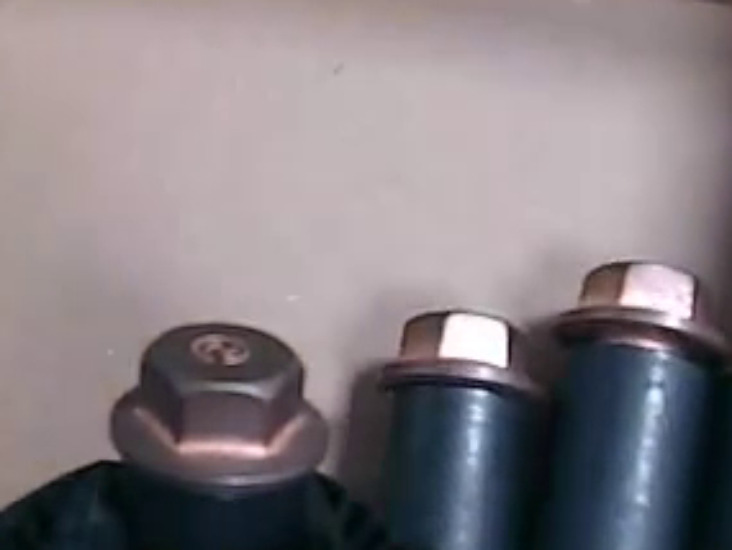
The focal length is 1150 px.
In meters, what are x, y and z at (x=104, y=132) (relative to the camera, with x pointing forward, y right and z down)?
(0.209, -0.048, -0.026)

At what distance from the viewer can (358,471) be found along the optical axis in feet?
0.604

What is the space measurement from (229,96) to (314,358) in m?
0.053

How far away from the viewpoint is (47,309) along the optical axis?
197 mm

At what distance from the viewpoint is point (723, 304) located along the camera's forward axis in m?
0.191

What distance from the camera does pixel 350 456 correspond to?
0.607 feet

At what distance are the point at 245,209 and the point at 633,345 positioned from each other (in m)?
0.071

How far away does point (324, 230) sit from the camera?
0.199 m

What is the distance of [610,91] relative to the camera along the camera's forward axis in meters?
0.207

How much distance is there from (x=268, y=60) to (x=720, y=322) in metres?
0.090

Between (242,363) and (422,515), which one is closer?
(242,363)

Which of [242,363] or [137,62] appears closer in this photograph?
[242,363]

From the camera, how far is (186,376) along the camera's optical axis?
0.120 meters

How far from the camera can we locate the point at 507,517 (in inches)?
6.51

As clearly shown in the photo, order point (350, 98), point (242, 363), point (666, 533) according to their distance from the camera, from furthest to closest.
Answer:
1. point (350, 98)
2. point (666, 533)
3. point (242, 363)

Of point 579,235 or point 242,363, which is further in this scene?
point 579,235

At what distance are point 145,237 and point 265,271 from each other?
0.023m

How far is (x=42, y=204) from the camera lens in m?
0.205

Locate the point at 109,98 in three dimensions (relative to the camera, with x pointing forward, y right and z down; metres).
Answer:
(0.212, -0.047, -0.033)

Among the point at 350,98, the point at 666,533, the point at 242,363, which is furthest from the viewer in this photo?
the point at 350,98

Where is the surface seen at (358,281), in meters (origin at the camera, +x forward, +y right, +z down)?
(0.196, -0.001, 0.001)

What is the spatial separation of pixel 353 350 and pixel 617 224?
0.048m

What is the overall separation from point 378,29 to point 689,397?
0.089 m
